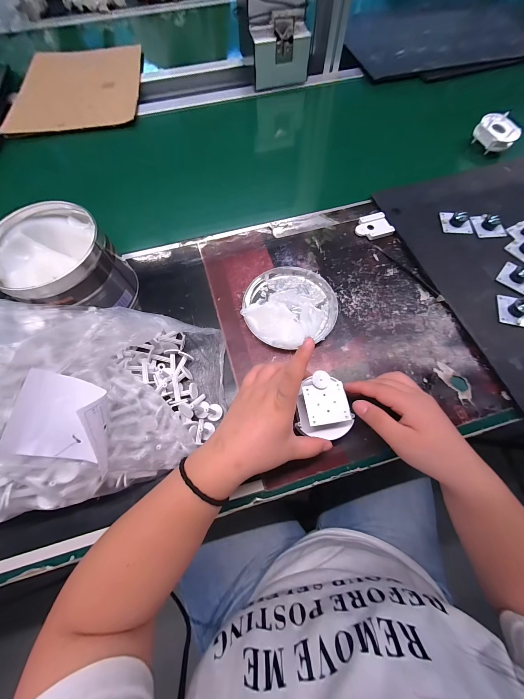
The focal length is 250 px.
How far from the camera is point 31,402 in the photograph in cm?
22.6

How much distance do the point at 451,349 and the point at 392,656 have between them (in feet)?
1.009

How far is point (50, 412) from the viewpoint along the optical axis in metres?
0.234

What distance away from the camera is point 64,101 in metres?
0.565

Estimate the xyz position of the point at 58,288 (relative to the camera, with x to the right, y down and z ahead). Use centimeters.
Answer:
(-22.5, -6.7, 27.9)

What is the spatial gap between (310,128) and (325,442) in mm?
881

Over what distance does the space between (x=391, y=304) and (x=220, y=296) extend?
0.244 m

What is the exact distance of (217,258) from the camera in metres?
0.397

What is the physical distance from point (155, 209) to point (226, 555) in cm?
103.7

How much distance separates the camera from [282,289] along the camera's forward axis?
374 mm

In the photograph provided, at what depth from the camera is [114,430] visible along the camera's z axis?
26.8cm

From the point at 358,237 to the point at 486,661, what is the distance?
464 millimetres

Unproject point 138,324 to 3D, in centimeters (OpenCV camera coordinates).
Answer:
(-13.7, -2.7, 27.9)

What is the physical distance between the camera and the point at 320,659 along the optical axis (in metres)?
0.192

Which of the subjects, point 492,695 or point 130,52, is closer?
point 492,695

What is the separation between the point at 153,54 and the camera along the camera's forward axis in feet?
3.796

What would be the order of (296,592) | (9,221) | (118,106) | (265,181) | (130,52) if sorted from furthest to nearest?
(265,181)
(130,52)
(118,106)
(9,221)
(296,592)

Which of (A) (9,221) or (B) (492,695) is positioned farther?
(A) (9,221)

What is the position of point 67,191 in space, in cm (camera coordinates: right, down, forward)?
(-55.2, -44.8, 71.6)

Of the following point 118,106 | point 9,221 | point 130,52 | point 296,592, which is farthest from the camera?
point 130,52

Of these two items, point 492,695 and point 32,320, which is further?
point 32,320

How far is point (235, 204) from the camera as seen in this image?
96.3 centimetres

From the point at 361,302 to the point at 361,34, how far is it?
0.839 meters
